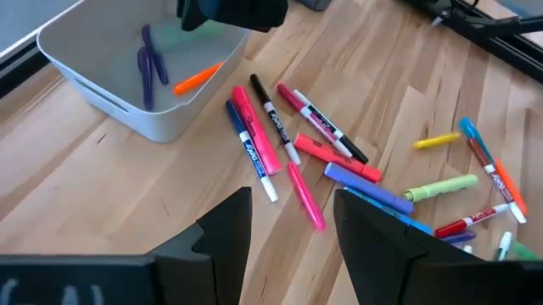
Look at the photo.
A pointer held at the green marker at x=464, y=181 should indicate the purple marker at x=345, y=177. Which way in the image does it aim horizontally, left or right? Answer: left
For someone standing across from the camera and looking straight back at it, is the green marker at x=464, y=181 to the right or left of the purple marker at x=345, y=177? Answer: left
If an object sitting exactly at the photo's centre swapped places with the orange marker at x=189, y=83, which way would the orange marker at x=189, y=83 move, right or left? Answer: right
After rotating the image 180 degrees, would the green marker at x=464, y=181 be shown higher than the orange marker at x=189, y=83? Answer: yes
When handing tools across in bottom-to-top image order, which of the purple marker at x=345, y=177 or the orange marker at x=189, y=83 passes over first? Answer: the purple marker
